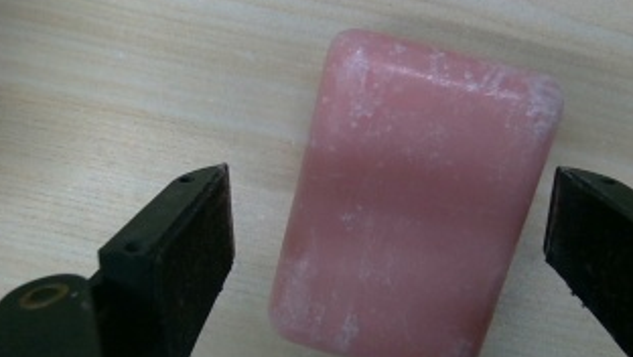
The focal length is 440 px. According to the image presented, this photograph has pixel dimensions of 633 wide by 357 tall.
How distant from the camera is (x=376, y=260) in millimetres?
101

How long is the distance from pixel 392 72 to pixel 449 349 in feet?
0.214

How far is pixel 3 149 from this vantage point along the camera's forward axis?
0.485 feet

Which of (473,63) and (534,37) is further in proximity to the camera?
(534,37)

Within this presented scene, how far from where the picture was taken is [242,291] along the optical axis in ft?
0.469

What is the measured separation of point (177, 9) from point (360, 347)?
105 millimetres

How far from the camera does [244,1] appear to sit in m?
0.125

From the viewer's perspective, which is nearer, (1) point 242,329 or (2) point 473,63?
(2) point 473,63

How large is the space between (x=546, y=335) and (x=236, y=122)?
11.2cm

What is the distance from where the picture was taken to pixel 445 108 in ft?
0.299

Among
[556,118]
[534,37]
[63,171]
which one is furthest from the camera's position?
[63,171]

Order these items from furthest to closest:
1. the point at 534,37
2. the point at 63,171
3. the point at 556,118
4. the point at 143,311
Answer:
1. the point at 63,171
2. the point at 534,37
3. the point at 556,118
4. the point at 143,311

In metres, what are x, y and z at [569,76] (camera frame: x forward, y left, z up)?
(0.113, -0.068, 0.028)

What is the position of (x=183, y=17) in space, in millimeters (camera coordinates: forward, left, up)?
(129, 38, 47)

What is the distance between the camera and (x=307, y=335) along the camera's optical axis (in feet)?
0.355

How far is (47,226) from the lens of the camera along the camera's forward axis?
0.151 m

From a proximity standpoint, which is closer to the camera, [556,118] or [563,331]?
[556,118]

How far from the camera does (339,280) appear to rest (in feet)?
0.339

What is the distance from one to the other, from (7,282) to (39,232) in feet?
0.077

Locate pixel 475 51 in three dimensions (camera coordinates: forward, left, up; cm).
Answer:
(11.6, -4.3, 3.5)

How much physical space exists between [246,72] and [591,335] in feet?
0.419

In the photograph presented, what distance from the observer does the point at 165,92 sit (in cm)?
13.4
